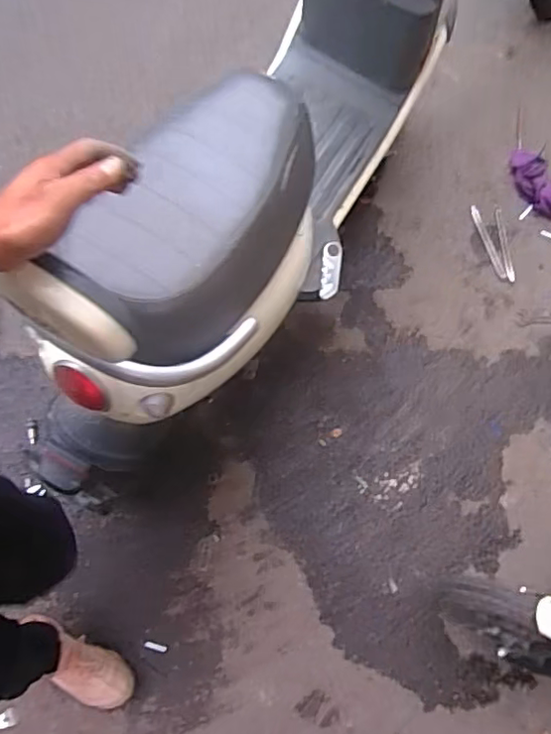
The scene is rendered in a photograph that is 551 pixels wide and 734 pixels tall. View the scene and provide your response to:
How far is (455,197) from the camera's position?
5.695 feet

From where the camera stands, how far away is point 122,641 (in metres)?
1.29

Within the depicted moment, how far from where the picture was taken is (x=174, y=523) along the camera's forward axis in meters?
1.36

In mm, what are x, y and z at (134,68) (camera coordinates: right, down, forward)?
(-461, -956, 1998)

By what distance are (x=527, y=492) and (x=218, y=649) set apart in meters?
0.84

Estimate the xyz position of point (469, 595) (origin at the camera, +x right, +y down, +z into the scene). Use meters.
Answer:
(0.384, 0.458, 1.150)

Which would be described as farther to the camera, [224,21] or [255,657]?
[224,21]

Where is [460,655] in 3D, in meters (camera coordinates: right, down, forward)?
(0.424, 0.666, 1.314)

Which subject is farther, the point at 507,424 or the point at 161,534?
the point at 507,424

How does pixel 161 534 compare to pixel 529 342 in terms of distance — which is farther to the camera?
pixel 529 342

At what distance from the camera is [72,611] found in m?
1.28

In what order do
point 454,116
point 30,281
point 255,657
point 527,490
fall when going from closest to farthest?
point 30,281, point 255,657, point 527,490, point 454,116

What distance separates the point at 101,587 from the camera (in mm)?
1310

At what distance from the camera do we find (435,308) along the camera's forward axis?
161.6cm

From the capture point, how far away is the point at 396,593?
135.3 centimetres

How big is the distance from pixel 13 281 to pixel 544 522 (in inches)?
52.97

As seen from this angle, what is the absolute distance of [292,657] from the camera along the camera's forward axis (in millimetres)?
1297

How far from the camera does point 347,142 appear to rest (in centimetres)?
134.3

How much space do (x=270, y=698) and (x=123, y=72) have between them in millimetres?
1915

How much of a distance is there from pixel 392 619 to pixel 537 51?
5.682ft

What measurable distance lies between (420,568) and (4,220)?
122.7cm

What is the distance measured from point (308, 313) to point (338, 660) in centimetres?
85.9

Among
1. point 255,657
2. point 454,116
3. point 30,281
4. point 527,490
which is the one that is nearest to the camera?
point 30,281
